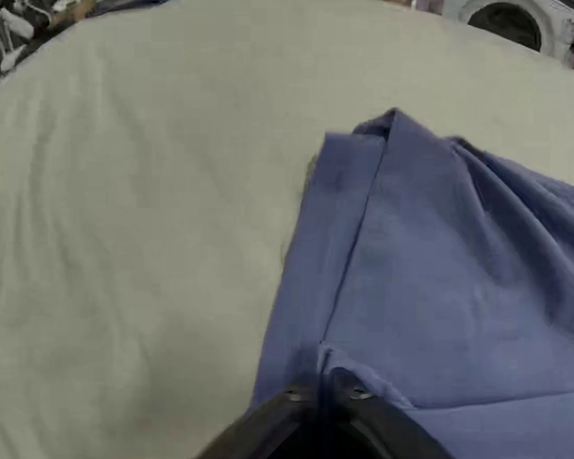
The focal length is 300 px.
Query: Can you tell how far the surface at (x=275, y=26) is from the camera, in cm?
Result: about 42.1 centimetres
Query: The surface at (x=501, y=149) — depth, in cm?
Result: about 25.2 centimetres
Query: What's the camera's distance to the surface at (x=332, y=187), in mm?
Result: about 200 millimetres
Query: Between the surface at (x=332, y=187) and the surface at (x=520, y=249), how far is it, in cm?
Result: about 14.8 centimetres
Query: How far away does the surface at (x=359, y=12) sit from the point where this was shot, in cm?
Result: about 50.8 centimetres
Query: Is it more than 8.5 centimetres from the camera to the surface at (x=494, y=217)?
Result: yes
